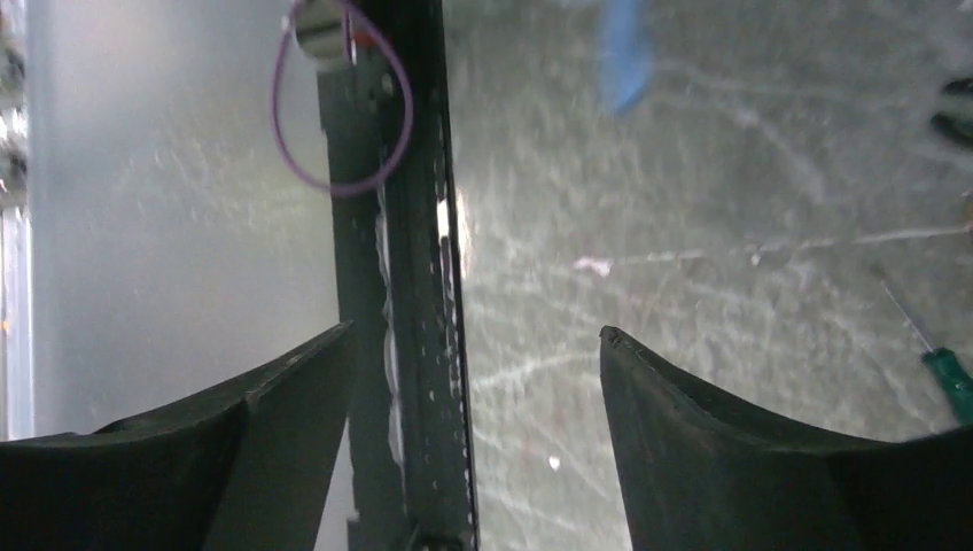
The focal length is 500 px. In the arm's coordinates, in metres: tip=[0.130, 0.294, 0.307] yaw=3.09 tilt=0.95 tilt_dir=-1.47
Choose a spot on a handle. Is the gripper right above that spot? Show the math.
Handle: pixel (941, 361)
Where the gripper would land: (564, 315)
Gap right in the image ≈ 0.285 m
Gap up in the image ≈ -0.034 m
Image right, in the arm's axes = (cos(yaw), sin(yaw)) = (cos(3.09), sin(3.09)) = (-0.999, 0.052)
Image up, in the arm's axes = (-sin(yaw), cos(yaw)) = (-0.052, -0.999)
Move = gap right × image right + gap up × image up = 0.285 × (-0.999, 0.052) + (-0.034) × (-0.052, -0.999) = (-0.283, 0.049) m
Target = tip + move = (0.130, 0.294) + (-0.283, 0.049) = (-0.153, 0.343) m
Distance to move = √((-0.283)² + 0.049²) = 0.287 m
Lined up (within 0.02 m)? 0.287 ≥ 0.02, so no
